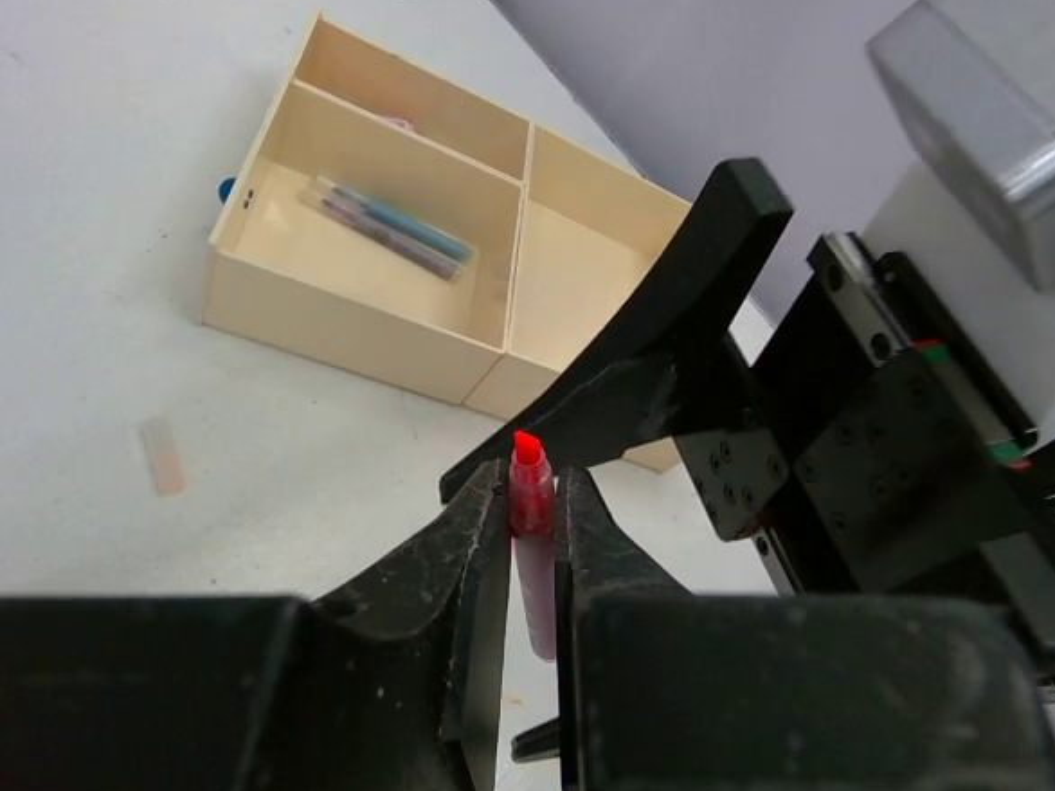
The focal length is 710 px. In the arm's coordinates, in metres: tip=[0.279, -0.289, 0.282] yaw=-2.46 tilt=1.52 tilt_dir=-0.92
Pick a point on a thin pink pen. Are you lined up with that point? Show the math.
Thin pink pen: at (528, 507)
Going straight down, the gripper lands at: (277, 718)
Error right in the picture ≈ -0.005 m (as if seen from straight overhead; perspective puts the point's pixel right of the landing spot)
Error up in the picture ≈ -0.009 m (as if seen from straight overhead; perspective puts the point's pixel above the landing spot)
Picture right, in the arm's axes = (cos(yaw), sin(yaw)) = (cos(-2.46), sin(-2.46)) = (-0.777, -0.630)
Picture up, in the arm's axes = (-sin(yaw), cos(yaw)) = (0.630, -0.777)
Move = error right × picture right + error up × picture up = -0.005 × (-0.777, -0.630) + (-0.009) × (0.630, -0.777) = (-0.002, 0.010) m
New position = tip + move = (0.279, -0.289) + (-0.002, 0.010) = (0.277, -0.279) m
Distance to move = √((-0.002)² + 0.010²) = 0.010 m
Lined up (within 0.02 m)? 0.010 < 0.02, so yes
